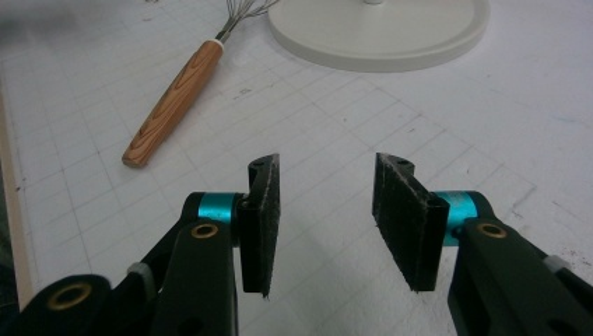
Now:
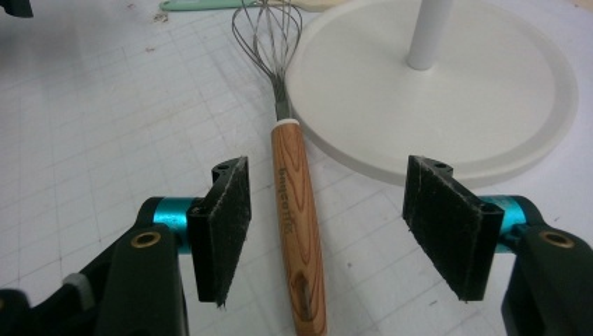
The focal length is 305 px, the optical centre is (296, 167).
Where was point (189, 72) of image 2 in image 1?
[186, 29]
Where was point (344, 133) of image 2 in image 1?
[324, 44]
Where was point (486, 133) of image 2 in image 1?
[428, 32]
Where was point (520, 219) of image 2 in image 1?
on the gripper
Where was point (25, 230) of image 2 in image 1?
[61, 139]
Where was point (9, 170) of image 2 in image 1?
[33, 106]
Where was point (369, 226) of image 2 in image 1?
[354, 97]
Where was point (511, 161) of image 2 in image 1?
[449, 44]
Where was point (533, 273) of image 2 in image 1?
on the gripper
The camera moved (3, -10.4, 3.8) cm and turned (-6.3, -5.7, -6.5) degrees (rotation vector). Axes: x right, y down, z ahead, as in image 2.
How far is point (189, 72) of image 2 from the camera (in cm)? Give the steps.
Match in image 1: (186, 29)
Lens distortion: small
Corrected for the turn = (186, 29) rotated by (6.3, 5.7, 6.5) degrees = (232, -19)
Parallax in y = -19 - 72 = -91 px
Pixels from centre = -19 - 167 = -186 px
Depth = (focal length × move down - pixels from centre × move ahead) / parallax = (305 × (-10.4) - (-186) × 3.8) / (-91) = (-3172 - (-706.8)) / (-91) = -2465.2 / (-91) = 27.1 cm
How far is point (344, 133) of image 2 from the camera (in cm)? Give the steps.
Match in image 1: (324, 44)
Lens distortion: small
Corrected for the turn = (324, 44) rotated by (6.3, 5.7, 6.5) degrees = (374, 7)
Parallax in y = 7 - 133 = -126 px
Pixels from centre = 7 - 167 = -160 px
Depth = (focal length × move down - pixels from centre × move ahead) / parallax = (305 × (-10.4) - (-160) × 3.8) / (-126) = (-3172 - (-608)) / (-126) = -2564 / (-126) = 20.3 cm
